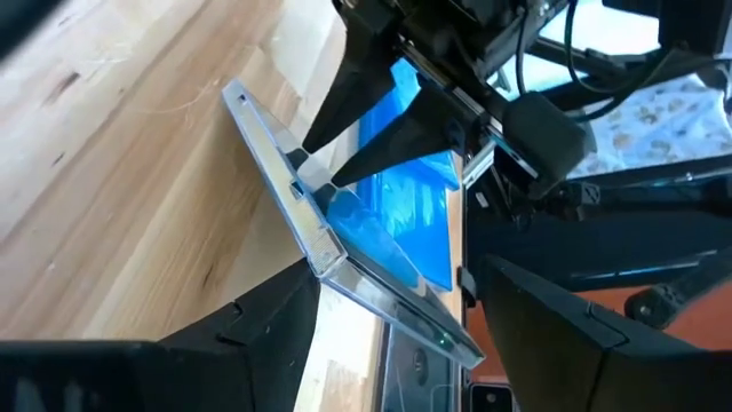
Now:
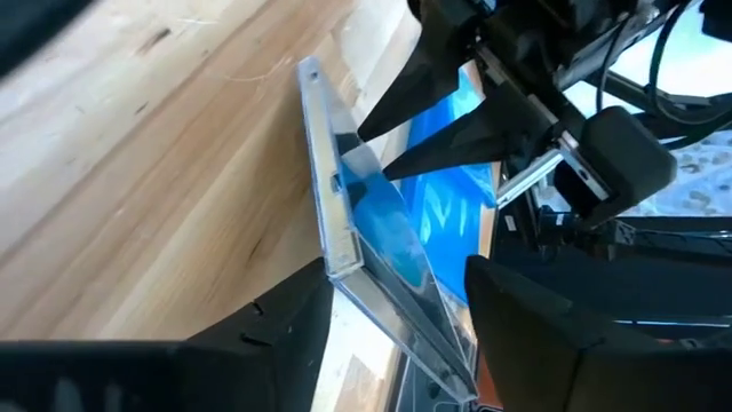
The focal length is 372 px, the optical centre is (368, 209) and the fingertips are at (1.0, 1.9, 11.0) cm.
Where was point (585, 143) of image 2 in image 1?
[505, 131]
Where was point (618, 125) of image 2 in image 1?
[533, 109]
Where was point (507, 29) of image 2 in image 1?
[422, 30]
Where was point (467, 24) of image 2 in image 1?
[387, 28]
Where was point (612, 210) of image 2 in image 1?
[546, 185]
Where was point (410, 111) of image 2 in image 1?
[353, 114]
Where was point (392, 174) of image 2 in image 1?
[342, 181]
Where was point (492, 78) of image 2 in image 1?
[421, 74]
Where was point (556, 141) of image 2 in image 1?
[486, 128]
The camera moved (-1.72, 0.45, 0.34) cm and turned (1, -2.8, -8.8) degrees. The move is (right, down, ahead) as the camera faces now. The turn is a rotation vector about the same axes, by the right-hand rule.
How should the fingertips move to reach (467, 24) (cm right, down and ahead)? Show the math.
Same point in image 1: (387, 28)
Lens distortion: small
Without the rotation = (387, 28) rotated by (-1, 2.8, 8.8) degrees = (432, 41)
Parallax in x = 432 - 467 = -35 px
Pixels from centre = 432 - 368 = 64 px
Depth = (focal length * move right - pixels from centre * move ahead) / parallax = (372 * (-1.72) - 64 * 0.34) / (-35) = (-639.84 - 21.76) / (-35) = -661.6 / (-35) = 18.9 cm
Right of the camera = (x - centre x) * depth / focal length = (467 - 368) * 18.9 / 372 = 5.0 cm
Down from the camera = (y - centre y) * depth / focal length = (24 - 209) * 18.9 / 372 = -9.4 cm
Offset = (right, down, depth) - fingertips = (5.0, -9.4, 18.9) - (1.0, 1.9, 11.0) = (4.0, -11.3, 7.9) cm
Would the fingertips close on that exact spot? no
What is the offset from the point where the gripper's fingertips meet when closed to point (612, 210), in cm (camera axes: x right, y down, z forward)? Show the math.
Same point in image 1: (546, 185)
Lens distortion: small
Without the rotation = (546, 185) rotated by (-1, 2.8, 8.8) degrees = (570, 221)
Parallax in x = 570 - 612 = -42 px
Pixels from centre = 570 - 368 = 202 px
Depth = (focal length * move right - pixels from centre * move ahead) / parallax = (372 * (-1.72) - 202 * 0.34) / (-42) = (-639.84 - 68.68) / (-42) = -708.52 / (-42) = 16.9 cm
Right of the camera = (x - centre x) * depth / focal length = (612 - 368) * 16.9 / 372 = 11.1 cm
Down from the camera = (y - centre y) * depth / focal length = (210 - 209) * 16.9 / 372 = 0.0 cm
Offset = (right, down, depth) - fingertips = (11.1, 0.0, 16.9) - (1.0, 1.9, 11.0) = (10.1, -1.9, 5.9) cm
Would the fingertips close on that exact spot? no
